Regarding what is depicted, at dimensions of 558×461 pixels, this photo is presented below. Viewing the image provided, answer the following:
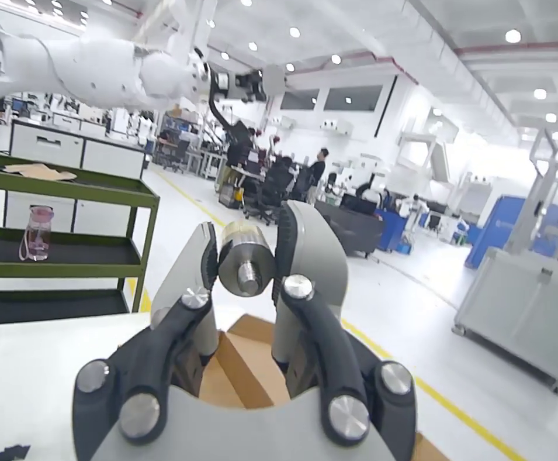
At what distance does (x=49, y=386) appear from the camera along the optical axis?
0.426 meters

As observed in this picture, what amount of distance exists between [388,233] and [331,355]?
4917mm

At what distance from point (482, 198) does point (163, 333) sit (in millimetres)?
6749

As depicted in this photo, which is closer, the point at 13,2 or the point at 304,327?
the point at 304,327

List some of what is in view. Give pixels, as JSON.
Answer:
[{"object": "metal cylinder", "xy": [243, 271]}]

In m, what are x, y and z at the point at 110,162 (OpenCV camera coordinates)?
(-1.062, -0.421, 1.655)

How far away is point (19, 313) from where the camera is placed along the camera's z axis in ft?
3.513

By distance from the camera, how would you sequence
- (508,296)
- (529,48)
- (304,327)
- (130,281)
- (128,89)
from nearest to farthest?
(304,327) → (128,89) → (130,281) → (508,296) → (529,48)

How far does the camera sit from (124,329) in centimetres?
59.6

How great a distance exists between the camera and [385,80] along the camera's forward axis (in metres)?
5.713

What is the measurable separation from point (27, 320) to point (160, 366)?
4.786ft

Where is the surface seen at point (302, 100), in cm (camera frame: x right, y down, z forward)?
(54.7, -316.2, 680.0)

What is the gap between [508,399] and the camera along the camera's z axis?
1796 millimetres

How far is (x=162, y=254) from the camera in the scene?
2.395 metres

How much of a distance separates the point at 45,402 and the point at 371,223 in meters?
3.908

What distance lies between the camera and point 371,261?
4023mm

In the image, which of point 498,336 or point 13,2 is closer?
point 498,336

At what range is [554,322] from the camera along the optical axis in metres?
1.991
